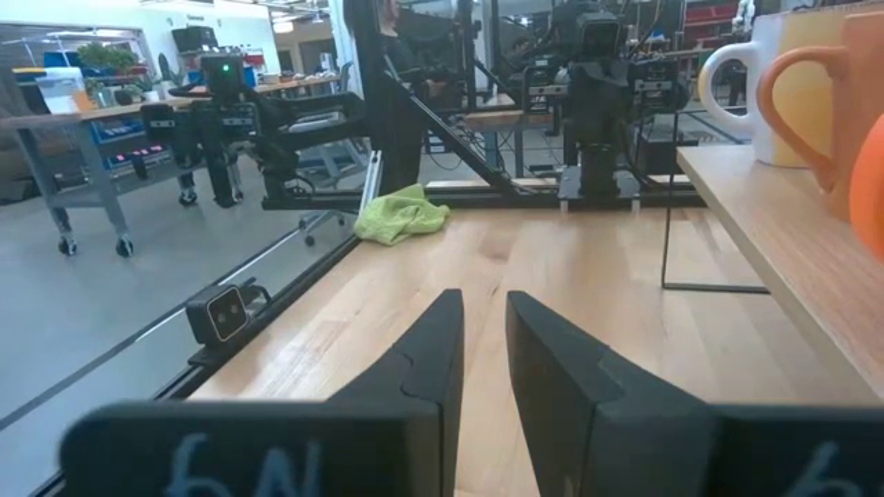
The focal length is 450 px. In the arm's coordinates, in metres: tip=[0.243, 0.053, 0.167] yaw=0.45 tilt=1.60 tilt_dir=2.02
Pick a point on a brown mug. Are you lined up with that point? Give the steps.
Brown mug: at (851, 61)
Where the gripper would land, going straight down: below the image
Offset right in the image ≈ 0.185 m
Offset up in the image ≈ 0.128 m
Image right, in the arm's axes = (cos(yaw), sin(yaw)) = (cos(0.45), sin(0.45)) = (0.900, 0.435)
Image up, in the arm's axes = (-sin(yaw), cos(yaw)) = (-0.435, 0.900)
Move = offset right × image right + offset up × image up = 0.185 × (0.900, 0.435) + 0.128 × (-0.435, 0.900) = (0.111, 0.196) m
Target = tip + move = (0.243, 0.053) + (0.111, 0.196) = (0.354, 0.249) m
Distance to move = √(0.111² + 0.196²) = 0.225 m
Lined up (within 0.02 m)? 0.225 ≥ 0.02, so no
